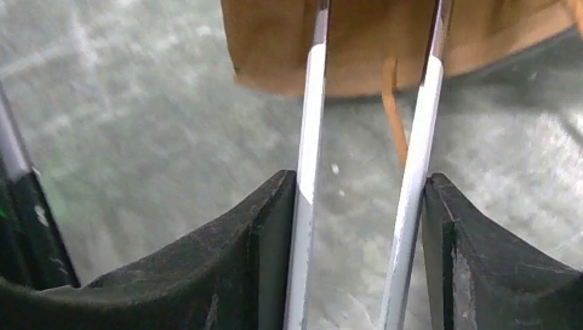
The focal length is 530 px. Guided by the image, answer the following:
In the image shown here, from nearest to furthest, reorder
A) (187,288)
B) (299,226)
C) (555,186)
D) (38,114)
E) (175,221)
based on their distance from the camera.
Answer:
(187,288), (299,226), (555,186), (175,221), (38,114)

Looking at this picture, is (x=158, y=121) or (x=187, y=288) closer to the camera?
(x=187, y=288)

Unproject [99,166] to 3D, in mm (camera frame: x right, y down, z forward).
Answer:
(-90, 0, 271)

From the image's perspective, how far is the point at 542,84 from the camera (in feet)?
0.648

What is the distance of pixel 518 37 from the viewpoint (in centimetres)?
16.7

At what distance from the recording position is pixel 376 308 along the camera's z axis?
0.642ft

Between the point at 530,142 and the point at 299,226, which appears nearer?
the point at 299,226

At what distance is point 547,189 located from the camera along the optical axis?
0.184m

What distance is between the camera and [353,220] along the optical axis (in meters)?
0.211

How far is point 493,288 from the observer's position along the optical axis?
0.064 metres

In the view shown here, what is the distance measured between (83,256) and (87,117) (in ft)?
0.237

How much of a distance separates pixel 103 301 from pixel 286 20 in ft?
0.482

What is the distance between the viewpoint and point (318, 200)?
22.0 centimetres

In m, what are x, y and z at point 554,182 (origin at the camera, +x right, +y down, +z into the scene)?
(0.098, 0.007, 0.184)

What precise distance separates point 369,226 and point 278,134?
61 mm

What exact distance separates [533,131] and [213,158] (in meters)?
0.139

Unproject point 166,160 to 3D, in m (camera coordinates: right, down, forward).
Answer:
(-0.056, -0.003, 0.257)

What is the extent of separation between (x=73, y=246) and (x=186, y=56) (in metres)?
0.103

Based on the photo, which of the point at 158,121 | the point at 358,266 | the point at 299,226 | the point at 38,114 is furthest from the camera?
the point at 38,114

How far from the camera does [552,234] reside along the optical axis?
0.179 meters

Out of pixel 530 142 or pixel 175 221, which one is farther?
pixel 175 221

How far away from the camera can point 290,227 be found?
5.31 inches

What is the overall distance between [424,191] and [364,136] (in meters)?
0.080
